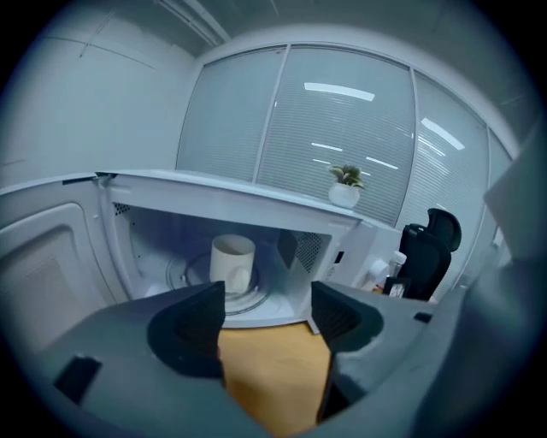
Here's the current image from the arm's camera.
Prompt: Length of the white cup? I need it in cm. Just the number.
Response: 11.3

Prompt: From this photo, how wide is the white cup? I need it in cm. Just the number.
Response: 7.2

